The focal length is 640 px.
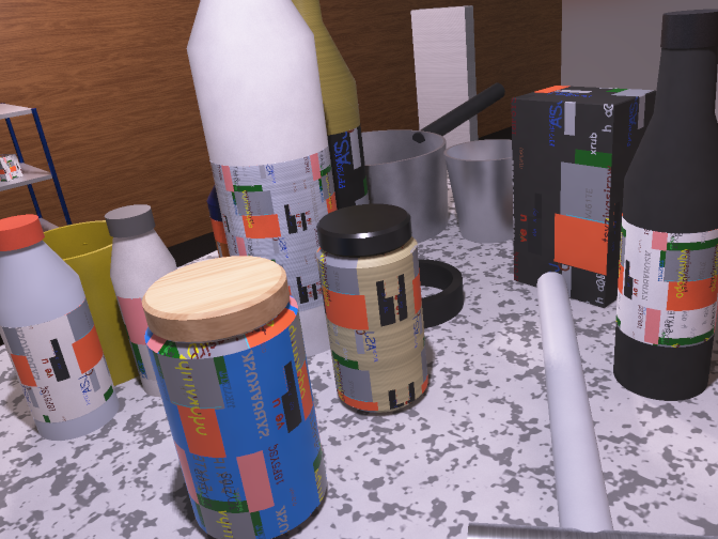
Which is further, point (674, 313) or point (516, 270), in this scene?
point (516, 270)

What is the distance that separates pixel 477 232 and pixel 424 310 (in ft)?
0.614

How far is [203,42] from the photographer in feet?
1.377

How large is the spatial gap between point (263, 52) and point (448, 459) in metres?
0.279

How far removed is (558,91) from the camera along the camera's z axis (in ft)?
1.721

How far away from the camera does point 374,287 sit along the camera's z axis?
382mm

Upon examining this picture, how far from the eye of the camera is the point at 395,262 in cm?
38.1

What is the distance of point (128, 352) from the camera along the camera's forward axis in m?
0.497

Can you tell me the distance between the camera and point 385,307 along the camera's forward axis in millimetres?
389

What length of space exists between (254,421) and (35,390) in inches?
7.96

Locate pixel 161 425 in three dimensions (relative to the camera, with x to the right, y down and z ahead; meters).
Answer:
(-0.134, 0.106, 0.443)

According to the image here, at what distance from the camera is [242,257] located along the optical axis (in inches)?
13.32

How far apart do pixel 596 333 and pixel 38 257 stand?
394 mm

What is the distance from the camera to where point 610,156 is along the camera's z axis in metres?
0.467

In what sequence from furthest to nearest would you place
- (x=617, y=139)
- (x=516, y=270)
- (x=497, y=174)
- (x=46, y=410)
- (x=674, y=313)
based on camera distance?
(x=497, y=174) > (x=516, y=270) > (x=617, y=139) > (x=46, y=410) > (x=674, y=313)

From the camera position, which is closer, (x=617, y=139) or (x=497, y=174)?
(x=617, y=139)

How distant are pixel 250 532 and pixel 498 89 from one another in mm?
691

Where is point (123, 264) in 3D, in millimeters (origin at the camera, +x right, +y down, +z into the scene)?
(-158, -3, 438)

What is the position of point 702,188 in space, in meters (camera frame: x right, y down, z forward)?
(0.190, -0.045, 0.344)

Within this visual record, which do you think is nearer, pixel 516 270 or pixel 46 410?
pixel 46 410

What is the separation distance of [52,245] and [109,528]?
254 millimetres

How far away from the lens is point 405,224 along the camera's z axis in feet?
1.263

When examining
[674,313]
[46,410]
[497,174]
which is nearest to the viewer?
[674,313]
